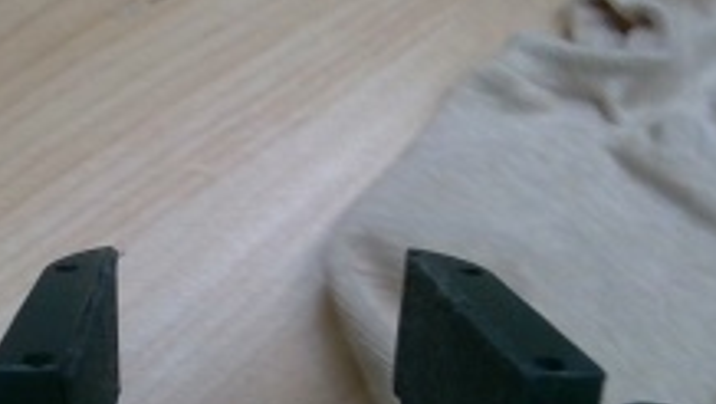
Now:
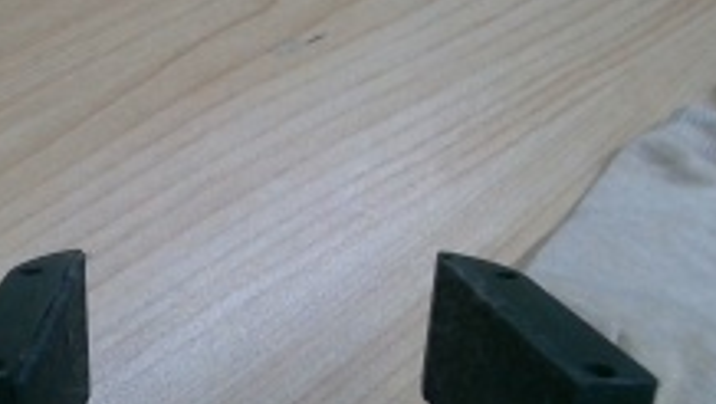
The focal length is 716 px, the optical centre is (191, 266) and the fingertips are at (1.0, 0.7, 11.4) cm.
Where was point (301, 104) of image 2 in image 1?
[141, 66]
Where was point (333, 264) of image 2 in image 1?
[163, 226]
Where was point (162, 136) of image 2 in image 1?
out of view
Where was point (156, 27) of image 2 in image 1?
out of view
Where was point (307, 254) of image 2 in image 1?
[137, 219]
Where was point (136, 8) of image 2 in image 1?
out of view
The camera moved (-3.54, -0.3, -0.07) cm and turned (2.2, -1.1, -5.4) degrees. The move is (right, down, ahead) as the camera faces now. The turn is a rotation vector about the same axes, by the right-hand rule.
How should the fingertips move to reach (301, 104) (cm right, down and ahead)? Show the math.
Match in image 1: (141, 66)
Lens distortion: small
Without the rotation = (141, 66) rotated by (-2.2, 1.1, 5.4) degrees = (173, 92)
Disparity in x = 173 − 301 = -128 px
Pixels from centre = 173 − 191 = -18 px
Depth = (focal length × move right − pixels from centre × move ahead) ÷ disparity = (716 × (-3.54) − (-18) × (-0.07)) ÷ (-128) = (-2534.64 − 1.26) ÷ (-128) = -2535.9 ÷ (-128) = 19.8 cm
Right of the camera = (x − centre x) × depth ÷ focal length = (301 − 191) × 19.8 ÷ 716 = 3.0 cm
Down from the camera = (y − centre y) × depth ÷ focal length = (104 − 266) × 19.8 ÷ 716 = -4.5 cm
From the fingertips = (right, down, depth) − fingertips = (3.0, -4.5, 19.8) − (1.0, 0.7, 11.4) = (2.0, -5.2, 8.4) cm
Would the fingertips close on that exact spot? no
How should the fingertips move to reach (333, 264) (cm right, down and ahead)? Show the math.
Match in image 1: (163, 226)
Lens distortion: small
Without the rotation = (163, 226) rotated by (-2.2, 1.1, 5.4) degrees = (179, 252)
Disparity in x = 179 − 333 = -154 px
Pixels from centre = 179 − 191 = -12 px
Depth = (focal length × move right − pixels from centre × move ahead) ÷ disparity = (716 × (-3.54) − (-12) × (-0.07)) ÷ (-154) = (-2534.64 − 0.84) ÷ (-154) = -2535.48 ÷ (-154) = 16.5 cm
Right of the camera = (x − centre x) × depth ÷ focal length = (333 − 191) × 16.5 ÷ 716 = 3.3 cm
Down from the camera = (y − centre y) × depth ÷ focal length = (264 − 266) × 16.5 ÷ 716 = 0.0 cm
From the fingertips = (right, down, depth) − fingertips = (3.3, 0.0, 16.5) − (1.0, 0.7, 11.4) = (2.3, -0.7, 5.1) cm
Would the fingertips close on that exact spot? no
